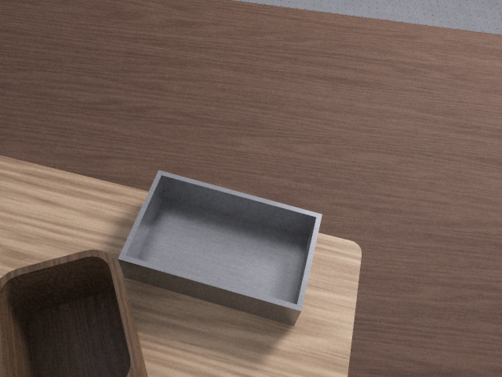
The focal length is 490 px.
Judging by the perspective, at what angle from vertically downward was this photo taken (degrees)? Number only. 33
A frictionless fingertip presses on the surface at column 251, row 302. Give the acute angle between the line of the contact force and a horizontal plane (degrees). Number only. 0
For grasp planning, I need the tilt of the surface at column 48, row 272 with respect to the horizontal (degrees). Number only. 90
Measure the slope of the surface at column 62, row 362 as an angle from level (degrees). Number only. 0
